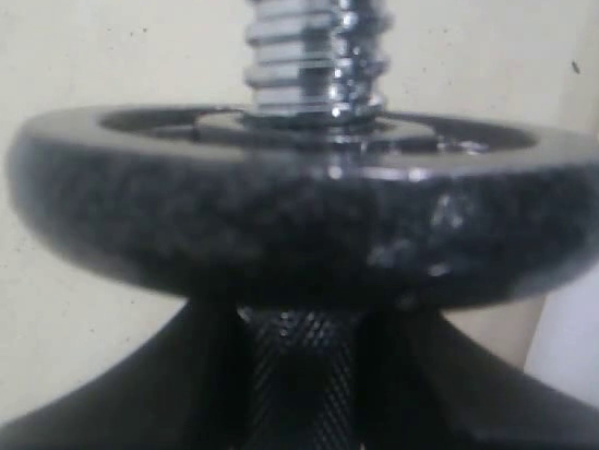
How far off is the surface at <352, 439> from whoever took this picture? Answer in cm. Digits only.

9.7

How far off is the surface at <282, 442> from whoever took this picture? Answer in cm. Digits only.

9.3

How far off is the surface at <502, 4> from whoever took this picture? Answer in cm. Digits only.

19.1

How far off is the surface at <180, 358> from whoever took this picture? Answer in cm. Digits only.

7.8

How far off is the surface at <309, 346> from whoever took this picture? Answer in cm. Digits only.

8.8

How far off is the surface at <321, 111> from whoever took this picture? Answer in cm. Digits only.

9.3

